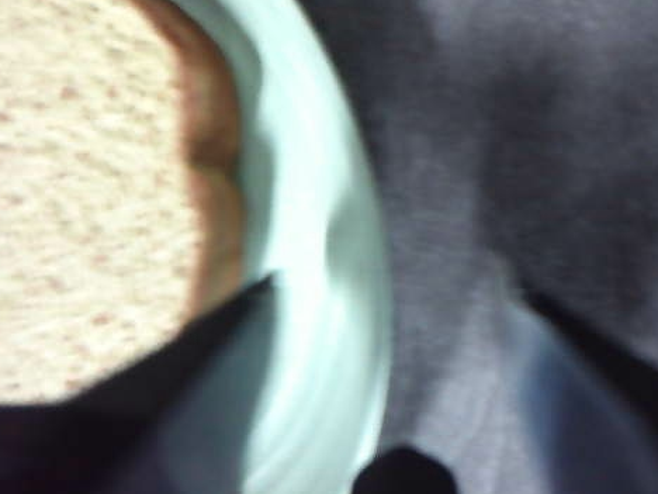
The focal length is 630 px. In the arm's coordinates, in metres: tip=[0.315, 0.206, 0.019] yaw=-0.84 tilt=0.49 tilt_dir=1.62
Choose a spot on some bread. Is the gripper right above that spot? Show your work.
Bread: at (90, 206)
Where the gripper would land: (393, 285)
Offset right in the image: about -0.069 m
Offset up in the image: about 0.014 m
Image right, in the arm's axes = (cos(yaw), sin(yaw)) = (cos(-0.84), sin(-0.84)) = (0.667, -0.745)
Image up, in the arm's axes = (-sin(yaw), cos(yaw)) = (0.745, 0.667)
Move = offset right * image right + offset up * image up = -0.069 * (0.667, -0.745) + 0.014 * (0.745, 0.667) = (-0.036, 0.061) m
Target = tip + move = (0.315, 0.206) + (-0.036, 0.061) = (0.279, 0.267) m
Length of the move = sqrt((-0.036)^2 + 0.061^2) = 0.071 m
Lined up (within 0.02 m)? 0.071 >= 0.02, so no
